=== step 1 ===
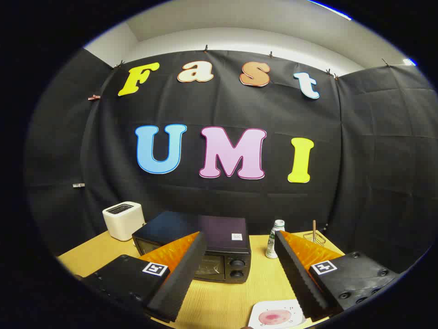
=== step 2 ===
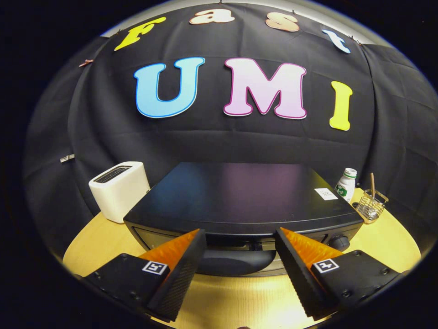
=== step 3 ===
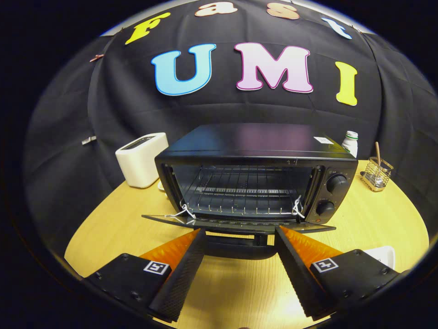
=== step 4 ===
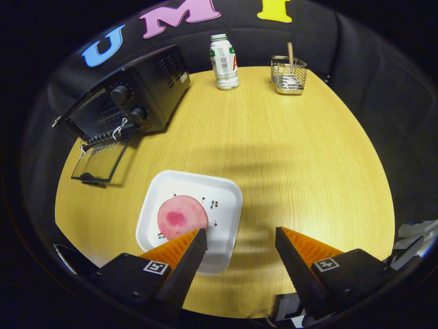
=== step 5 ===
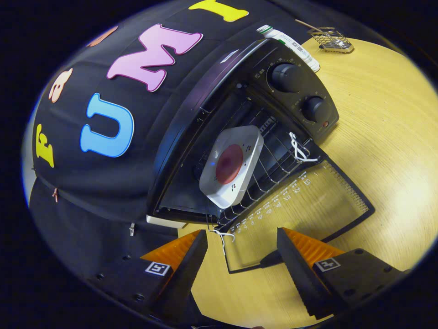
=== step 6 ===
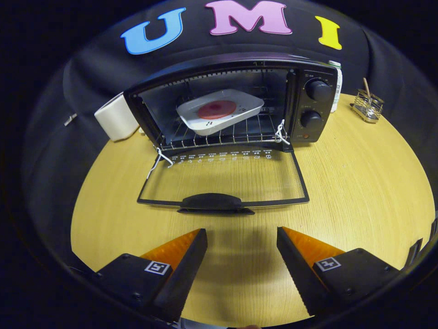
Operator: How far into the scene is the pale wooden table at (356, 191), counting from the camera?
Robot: Estimated at 6.8 in.
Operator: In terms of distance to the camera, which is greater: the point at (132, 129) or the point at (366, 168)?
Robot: The farther one is the point at (132, 129).
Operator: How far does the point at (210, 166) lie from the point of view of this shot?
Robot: The camera is 11.2 in from the point at (210, 166).
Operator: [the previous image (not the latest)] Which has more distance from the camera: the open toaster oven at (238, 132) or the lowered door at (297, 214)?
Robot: The more distant is the open toaster oven.
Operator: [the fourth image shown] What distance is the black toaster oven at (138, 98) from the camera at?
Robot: I'd estimate 8.8 in.
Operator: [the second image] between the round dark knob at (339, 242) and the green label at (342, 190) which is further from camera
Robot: Probably the green label.
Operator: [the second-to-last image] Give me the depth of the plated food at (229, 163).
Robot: It's roughly 9.5 in from the lens.
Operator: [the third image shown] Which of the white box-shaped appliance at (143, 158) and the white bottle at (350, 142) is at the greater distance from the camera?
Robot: The farther one is the white box-shaped appliance.
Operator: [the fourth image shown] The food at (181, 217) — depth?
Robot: The depth is 7.7 in.
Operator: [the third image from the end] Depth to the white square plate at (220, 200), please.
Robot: Approximately 8.0 in.
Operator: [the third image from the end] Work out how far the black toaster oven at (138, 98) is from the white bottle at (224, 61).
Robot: It's about 8.9 in.
